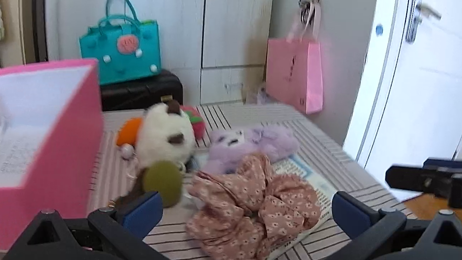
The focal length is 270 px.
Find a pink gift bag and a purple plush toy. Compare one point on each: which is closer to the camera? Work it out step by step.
Pink gift bag: pixel (294, 80), depth ~ 101.7 cm
Purple plush toy: pixel (274, 140), depth ~ 29.1 cm
Depths: 29.1 < 101.7
Closer: purple plush toy
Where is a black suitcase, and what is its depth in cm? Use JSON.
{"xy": [140, 93], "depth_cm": 92.6}
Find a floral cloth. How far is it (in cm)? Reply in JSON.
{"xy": [256, 210], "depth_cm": 21.6}
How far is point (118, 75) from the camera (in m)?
0.900
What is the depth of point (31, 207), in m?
0.112
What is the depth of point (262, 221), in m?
0.202
